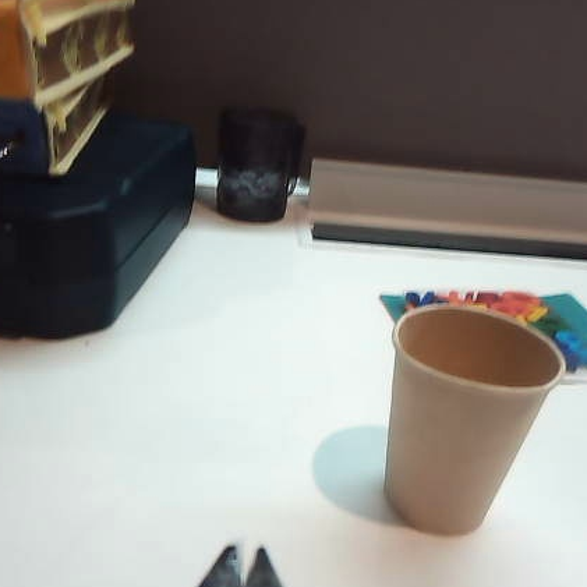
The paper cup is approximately six centimetres in width.
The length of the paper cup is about eleven centimetres.
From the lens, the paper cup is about twenty-six centimetres away.
